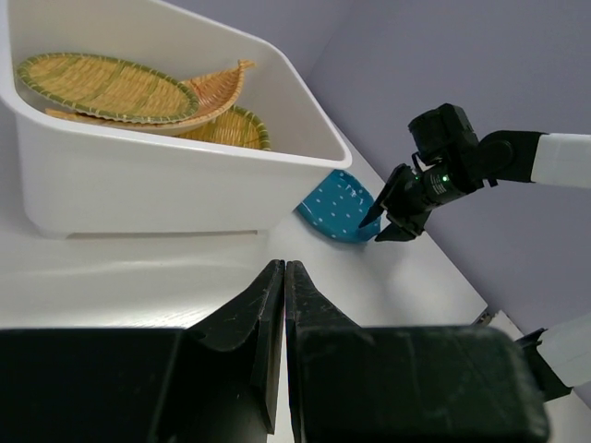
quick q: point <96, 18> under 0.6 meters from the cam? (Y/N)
Y.
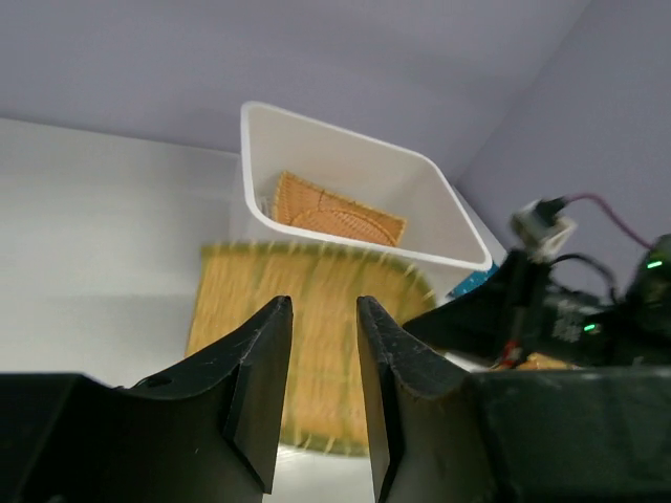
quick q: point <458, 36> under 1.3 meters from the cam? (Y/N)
Y.
